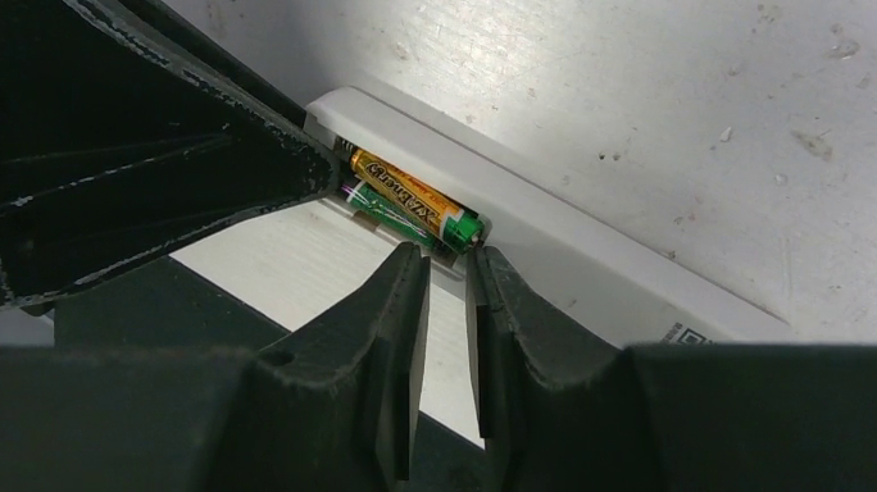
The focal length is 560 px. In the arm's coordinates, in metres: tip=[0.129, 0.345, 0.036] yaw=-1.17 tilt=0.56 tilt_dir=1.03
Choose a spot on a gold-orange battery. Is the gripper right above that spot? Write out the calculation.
Gold-orange battery: pixel (412, 197)
Where the gripper would land: (451, 244)
Gap right in the picture ≈ -0.011 m
Gap up in the picture ≈ 0.011 m
Picture right, in the arm's axes = (cos(yaw), sin(yaw)) = (cos(-1.17), sin(-1.17)) = (0.390, -0.921)
Picture up, in the arm's axes = (-sin(yaw), cos(yaw)) = (0.921, 0.390)
Move = gap right × picture right + gap up × picture up = -0.011 × (0.390, -0.921) + 0.011 × (0.921, 0.390) = (0.006, 0.014) m
Goal = tip + move = (0.129, 0.345) + (0.006, 0.014) = (0.135, 0.359) m
Distance to move = √(0.006² + 0.014²) = 0.015 m
Lined up (within 0.02 m)? 0.015 < 0.02, so yes
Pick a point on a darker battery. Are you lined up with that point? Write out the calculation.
Darker battery: pixel (382, 213)
Where the gripper would land: (451, 244)
Gap right in the picture ≈ -0.021 m
Gap up in the picture ≈ 0.005 m
Picture right, in the arm's axes = (cos(yaw), sin(yaw)) = (cos(-1.17), sin(-1.17)) = (0.390, -0.921)
Picture up, in the arm's axes = (-sin(yaw), cos(yaw)) = (0.921, 0.390)
Move = gap right × picture right + gap up × picture up = -0.021 × (0.390, -0.921) + 0.005 × (0.921, 0.390) = (-0.004, 0.021) m
Goal = tip + move = (0.129, 0.345) + (-0.004, 0.021) = (0.125, 0.366) m
Distance to move = √((-0.004)² + 0.021²) = 0.021 m
Lined up (within 0.02 m)? 0.021 ≥ 0.02, so no
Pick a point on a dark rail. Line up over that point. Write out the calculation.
Dark rail: pixel (136, 326)
Where the gripper would land: (451, 244)
Gap right in the picture ≈ -0.165 m
Gap up in the picture ≈ -0.091 m
Picture right, in the arm's axes = (cos(yaw), sin(yaw)) = (cos(-1.17), sin(-1.17)) = (0.390, -0.921)
Picture up, in the arm's axes = (-sin(yaw), cos(yaw)) = (0.921, 0.390)
Move = gap right × picture right + gap up × picture up = -0.165 × (0.390, -0.921) + (-0.091) × (0.921, 0.390) = (-0.148, 0.116) m
Goal = tip + move = (0.129, 0.345) + (-0.148, 0.116) = (-0.019, 0.461) m
Distance to move = √((-0.148)² + 0.116²) = 0.188 m
Lined up before moving (within 0.02 m)? 0.188 ≥ 0.02, so no
